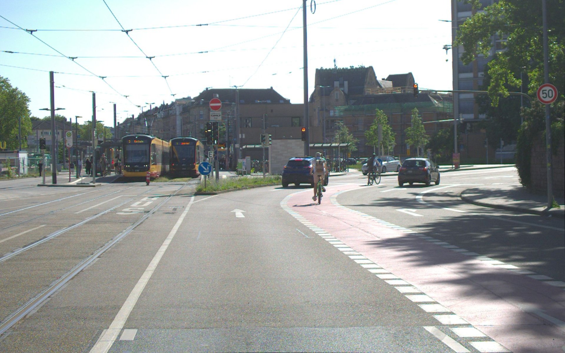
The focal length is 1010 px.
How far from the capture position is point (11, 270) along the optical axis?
14.5m

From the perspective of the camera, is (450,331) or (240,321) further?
(240,321)

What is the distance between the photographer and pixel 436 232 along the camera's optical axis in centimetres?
2158

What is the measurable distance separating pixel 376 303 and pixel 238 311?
5.12 feet

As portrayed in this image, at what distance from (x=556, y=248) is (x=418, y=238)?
9.97 ft

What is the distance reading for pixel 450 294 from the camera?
11365mm

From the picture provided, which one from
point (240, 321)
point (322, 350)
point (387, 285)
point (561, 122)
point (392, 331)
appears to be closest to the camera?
point (322, 350)

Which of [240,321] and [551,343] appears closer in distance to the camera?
[551,343]

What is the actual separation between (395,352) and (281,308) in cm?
262

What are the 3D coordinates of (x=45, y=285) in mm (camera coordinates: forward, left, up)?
(12569, 2930, -1400)

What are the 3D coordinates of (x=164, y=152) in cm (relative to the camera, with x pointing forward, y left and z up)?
(7493, 867, 153)

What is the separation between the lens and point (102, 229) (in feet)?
75.5

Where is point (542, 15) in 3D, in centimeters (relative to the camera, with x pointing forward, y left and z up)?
(3452, -895, 535)

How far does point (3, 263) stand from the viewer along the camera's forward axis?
51.4 ft

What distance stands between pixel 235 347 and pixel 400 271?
6.02 metres

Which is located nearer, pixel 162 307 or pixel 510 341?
pixel 510 341

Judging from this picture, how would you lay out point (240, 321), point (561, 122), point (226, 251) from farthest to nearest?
point (561, 122) → point (226, 251) → point (240, 321)

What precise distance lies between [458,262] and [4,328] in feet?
25.9

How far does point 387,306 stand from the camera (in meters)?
10.6

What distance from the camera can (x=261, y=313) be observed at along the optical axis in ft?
33.5

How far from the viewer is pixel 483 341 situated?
856cm

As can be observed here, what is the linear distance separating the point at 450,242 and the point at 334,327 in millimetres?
9936

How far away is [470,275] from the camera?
43.8ft
